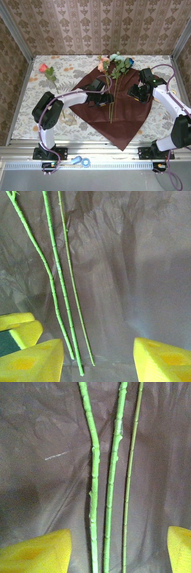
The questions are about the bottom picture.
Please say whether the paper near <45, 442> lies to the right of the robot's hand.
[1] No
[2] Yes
1
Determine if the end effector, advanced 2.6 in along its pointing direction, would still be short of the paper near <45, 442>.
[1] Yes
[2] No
2
